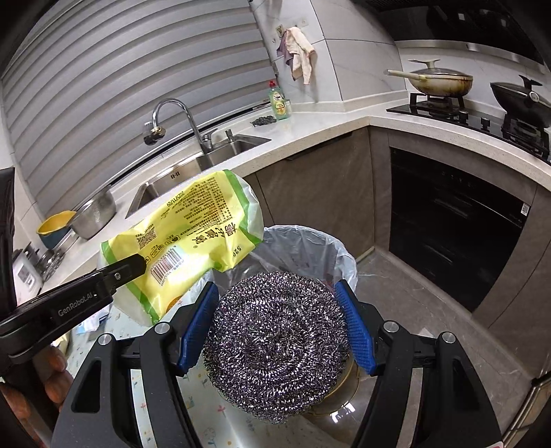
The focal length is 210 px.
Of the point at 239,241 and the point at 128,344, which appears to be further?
the point at 239,241

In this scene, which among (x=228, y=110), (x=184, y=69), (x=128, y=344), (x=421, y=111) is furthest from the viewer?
(x=228, y=110)

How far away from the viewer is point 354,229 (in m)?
0.979

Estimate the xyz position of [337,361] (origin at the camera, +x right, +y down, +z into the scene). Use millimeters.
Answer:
(27, 57, 79)

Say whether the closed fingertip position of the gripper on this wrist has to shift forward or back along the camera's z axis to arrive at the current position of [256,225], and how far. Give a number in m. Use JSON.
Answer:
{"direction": "forward", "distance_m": 0.062}

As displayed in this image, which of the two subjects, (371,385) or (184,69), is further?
(184,69)

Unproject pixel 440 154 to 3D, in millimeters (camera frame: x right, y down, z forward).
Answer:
(534, -252, 509)

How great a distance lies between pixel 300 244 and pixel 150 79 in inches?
44.04

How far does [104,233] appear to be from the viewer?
0.577 metres

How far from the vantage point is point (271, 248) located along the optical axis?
1.403 ft

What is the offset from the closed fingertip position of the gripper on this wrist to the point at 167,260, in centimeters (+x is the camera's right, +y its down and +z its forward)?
(-9.3, -1.2, 3.3)

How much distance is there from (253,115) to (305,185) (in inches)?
25.09

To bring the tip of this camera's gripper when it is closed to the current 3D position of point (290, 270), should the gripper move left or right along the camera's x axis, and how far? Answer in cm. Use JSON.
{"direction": "right", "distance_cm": 3.0}

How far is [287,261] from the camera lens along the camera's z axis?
45.1cm

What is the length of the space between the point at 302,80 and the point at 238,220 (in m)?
1.049

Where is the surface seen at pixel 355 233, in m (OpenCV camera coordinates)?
(0.384, 0.009, 1.001)

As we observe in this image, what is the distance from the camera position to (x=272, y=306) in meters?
0.092

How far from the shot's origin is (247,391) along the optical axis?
0.072 metres

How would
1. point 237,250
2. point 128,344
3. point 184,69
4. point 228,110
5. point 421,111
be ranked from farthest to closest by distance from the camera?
point 228,110 > point 184,69 > point 421,111 > point 237,250 > point 128,344

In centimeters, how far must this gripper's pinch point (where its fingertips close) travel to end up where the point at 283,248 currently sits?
29.7

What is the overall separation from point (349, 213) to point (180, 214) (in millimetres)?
845

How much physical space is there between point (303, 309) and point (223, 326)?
38 mm

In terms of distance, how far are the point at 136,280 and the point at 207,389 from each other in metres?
0.162

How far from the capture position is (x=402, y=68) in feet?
2.667

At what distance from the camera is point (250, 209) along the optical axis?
0.193 metres

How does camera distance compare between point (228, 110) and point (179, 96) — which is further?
point (228, 110)

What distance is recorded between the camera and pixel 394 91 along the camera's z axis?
2.837 feet
